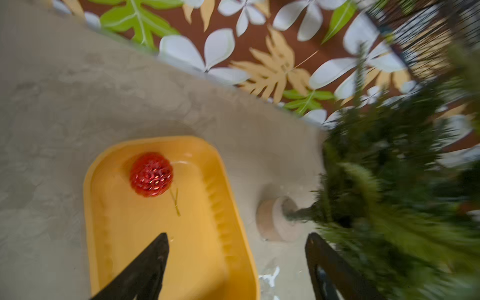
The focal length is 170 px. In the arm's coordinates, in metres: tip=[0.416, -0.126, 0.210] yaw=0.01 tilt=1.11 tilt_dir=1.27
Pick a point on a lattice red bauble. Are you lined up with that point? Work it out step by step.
Lattice red bauble: at (152, 170)
Where the gripper would land if lowered straight down: (166, 252)
Gap right in the picture ≈ -0.047 m
Gap up in the picture ≈ 0.089 m
Picture right, in the arm's axes = (cos(yaw), sin(yaw)) = (cos(0.01), sin(0.01)) = (1.000, 0.010)
Picture up, in the arm's axes = (-sin(yaw), cos(yaw)) = (-0.010, 1.000)
Move = gap right · picture right + gap up · picture up = -0.047 · (1.000, 0.010) + 0.089 · (-0.010, 1.000) = (-0.048, 0.089) m
Target = tip + move = (0.416, -0.126) + (-0.048, 0.089) = (0.368, -0.037) m
Length of the move = √((-0.048)² + 0.089²) = 0.101 m
Lined up (within 0.02 m)? 0.101 ≥ 0.02, so no
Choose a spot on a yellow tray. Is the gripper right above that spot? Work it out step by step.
Yellow tray: at (210, 271)
Where the gripper would land if lowered straight down: (166, 252)
Gap right in the picture ≈ 0.069 m
Gap up in the picture ≈ -0.022 m
Picture right, in the arm's axes = (cos(yaw), sin(yaw)) = (cos(0.01), sin(0.01)) = (1.000, 0.010)
Picture up, in the arm's axes = (-sin(yaw), cos(yaw)) = (-0.010, 1.000)
Move = gap right · picture right + gap up · picture up = 0.069 · (1.000, 0.010) + (-0.022) · (-0.010, 1.000) = (0.069, -0.021) m
Target = tip + move = (0.416, -0.126) + (0.069, -0.021) = (0.485, -0.147) m
Length of the move = √(0.069² + (-0.021)²) = 0.072 m
Lined up (within 0.02 m)? 0.072 ≥ 0.02, so no
